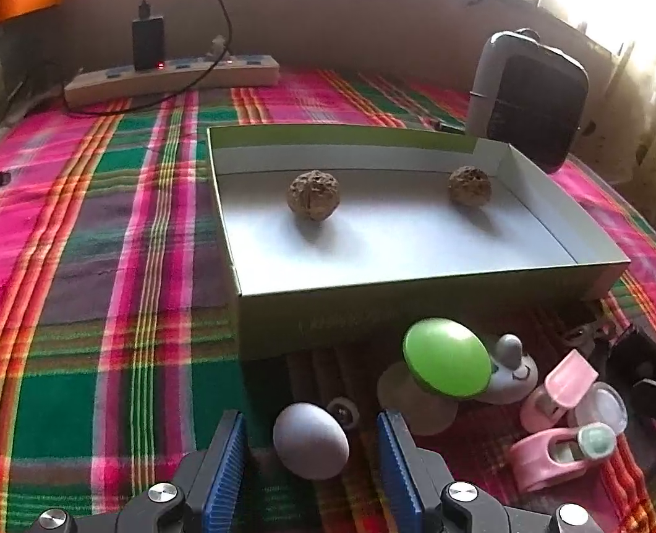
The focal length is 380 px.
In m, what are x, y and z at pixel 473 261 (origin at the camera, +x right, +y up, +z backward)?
(0.084, 0.004, -0.210)

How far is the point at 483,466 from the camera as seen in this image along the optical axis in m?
0.12

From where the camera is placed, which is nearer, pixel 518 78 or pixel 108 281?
pixel 108 281

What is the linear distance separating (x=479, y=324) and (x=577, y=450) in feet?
0.26

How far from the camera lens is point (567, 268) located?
0.533 feet

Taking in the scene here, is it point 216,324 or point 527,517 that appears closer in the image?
point 527,517

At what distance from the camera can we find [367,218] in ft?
0.73

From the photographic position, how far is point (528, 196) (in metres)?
0.28

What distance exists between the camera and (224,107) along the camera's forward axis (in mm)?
340

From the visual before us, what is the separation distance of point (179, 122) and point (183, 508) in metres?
0.32

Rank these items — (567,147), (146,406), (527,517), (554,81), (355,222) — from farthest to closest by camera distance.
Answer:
(567,147), (554,81), (355,222), (146,406), (527,517)

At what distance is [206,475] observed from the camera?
7.7 centimetres

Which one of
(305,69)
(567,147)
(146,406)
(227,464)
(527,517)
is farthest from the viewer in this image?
(305,69)

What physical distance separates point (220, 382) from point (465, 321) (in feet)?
0.36

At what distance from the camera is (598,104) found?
64.7cm

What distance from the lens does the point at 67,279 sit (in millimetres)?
156

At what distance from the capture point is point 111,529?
5.7cm

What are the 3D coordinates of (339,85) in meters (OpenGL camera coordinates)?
(0.017, 0.238, -0.460)

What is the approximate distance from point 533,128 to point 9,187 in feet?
1.47

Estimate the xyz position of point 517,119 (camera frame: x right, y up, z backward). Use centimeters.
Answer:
(17.7, 14.3, -30.9)

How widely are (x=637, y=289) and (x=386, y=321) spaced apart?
0.25m

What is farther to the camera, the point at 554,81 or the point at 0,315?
the point at 554,81

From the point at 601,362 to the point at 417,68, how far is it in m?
0.56
